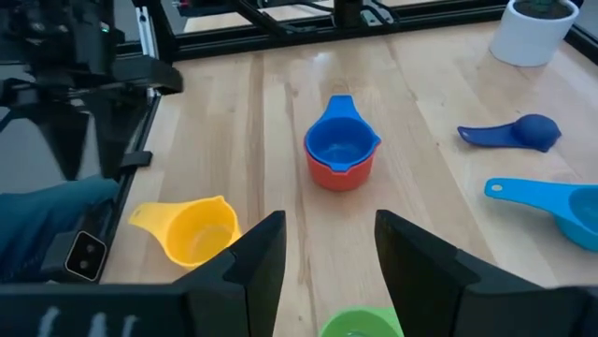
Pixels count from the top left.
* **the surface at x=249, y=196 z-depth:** 38 cm
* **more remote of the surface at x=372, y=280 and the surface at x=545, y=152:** the surface at x=545, y=152
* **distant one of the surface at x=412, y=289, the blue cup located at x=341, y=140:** the blue cup located at x=341, y=140
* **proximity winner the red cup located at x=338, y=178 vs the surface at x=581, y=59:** the red cup located at x=338, y=178
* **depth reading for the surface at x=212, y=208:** 32 cm
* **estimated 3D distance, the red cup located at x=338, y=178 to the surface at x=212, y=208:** 14 cm
